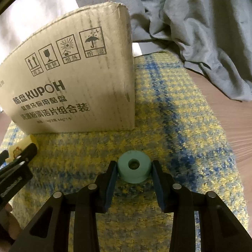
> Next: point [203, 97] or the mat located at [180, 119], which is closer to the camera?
The mat located at [180, 119].
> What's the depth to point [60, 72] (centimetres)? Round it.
9 cm.
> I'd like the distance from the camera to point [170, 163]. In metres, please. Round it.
0.13 m.
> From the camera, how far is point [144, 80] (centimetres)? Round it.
24 cm.
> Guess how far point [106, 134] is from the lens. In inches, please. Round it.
7 in.
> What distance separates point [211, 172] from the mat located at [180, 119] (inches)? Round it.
3 in.
